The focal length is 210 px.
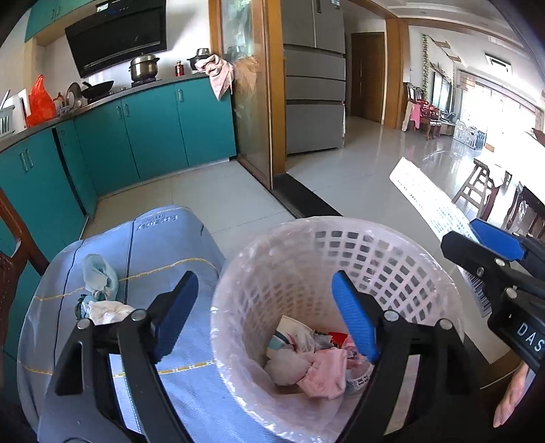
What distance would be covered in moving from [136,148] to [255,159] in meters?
0.924

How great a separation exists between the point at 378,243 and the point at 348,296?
0.725 ft

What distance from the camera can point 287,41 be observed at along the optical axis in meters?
1.164

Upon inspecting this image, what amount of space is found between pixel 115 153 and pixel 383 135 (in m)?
3.407

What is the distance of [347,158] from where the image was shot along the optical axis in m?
1.806

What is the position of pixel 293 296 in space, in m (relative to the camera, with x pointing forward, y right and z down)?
(0.330, 0.048, 0.127)

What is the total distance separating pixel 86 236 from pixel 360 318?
1521 mm

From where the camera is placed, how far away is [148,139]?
1.318 metres

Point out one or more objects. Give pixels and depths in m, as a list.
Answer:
- bluish scrap (101, 277): 0.211 m
- blue cloth (164, 245): 0.320 m
- white lattice waste basket (392, 259): 0.262 m

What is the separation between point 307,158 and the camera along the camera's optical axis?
1.769 meters

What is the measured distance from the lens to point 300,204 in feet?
3.789

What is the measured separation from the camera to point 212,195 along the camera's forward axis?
1.307 meters

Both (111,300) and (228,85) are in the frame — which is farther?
(228,85)

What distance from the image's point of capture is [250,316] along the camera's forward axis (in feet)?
0.767

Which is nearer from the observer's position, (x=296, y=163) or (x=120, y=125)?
(x=120, y=125)

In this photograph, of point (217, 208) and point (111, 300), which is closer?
point (111, 300)

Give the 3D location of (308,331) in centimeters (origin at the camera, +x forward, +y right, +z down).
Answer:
(33.1, 7.8, 20.1)

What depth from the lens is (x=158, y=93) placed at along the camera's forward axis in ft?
3.824
